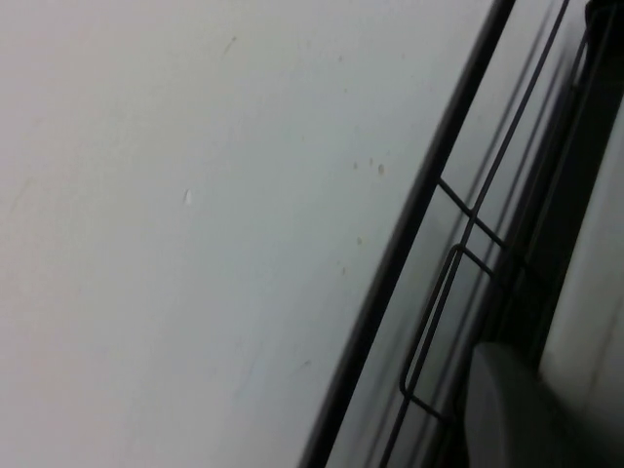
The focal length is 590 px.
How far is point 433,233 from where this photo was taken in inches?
16.24

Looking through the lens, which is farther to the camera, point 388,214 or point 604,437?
point 388,214

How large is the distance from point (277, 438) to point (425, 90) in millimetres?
235

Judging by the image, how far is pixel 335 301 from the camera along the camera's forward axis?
34.9 centimetres

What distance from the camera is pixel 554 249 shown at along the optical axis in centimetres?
44.2

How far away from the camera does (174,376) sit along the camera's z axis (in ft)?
0.94

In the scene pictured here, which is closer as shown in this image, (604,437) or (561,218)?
(604,437)

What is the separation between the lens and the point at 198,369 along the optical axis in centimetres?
29.4

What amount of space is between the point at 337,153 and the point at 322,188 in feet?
0.08

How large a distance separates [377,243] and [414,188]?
1.84 inches

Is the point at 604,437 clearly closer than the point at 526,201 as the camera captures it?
Yes

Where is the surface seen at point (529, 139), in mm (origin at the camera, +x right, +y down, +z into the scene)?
(184, -85, 494)

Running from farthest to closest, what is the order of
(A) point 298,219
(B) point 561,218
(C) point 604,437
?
(B) point 561,218
(A) point 298,219
(C) point 604,437

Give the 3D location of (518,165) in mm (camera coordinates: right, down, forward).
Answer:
(173, -63, 488)

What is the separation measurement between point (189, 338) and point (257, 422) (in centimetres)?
6.8

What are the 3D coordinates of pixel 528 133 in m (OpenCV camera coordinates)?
(0.184, -0.091, 0.494)

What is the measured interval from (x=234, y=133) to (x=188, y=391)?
13.0cm

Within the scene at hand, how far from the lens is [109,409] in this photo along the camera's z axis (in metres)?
0.26

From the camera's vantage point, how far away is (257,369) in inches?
12.51

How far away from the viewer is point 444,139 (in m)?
0.39

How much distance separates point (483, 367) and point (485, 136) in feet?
1.27

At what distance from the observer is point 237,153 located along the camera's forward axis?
0.961ft

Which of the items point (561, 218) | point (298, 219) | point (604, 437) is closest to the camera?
point (604, 437)
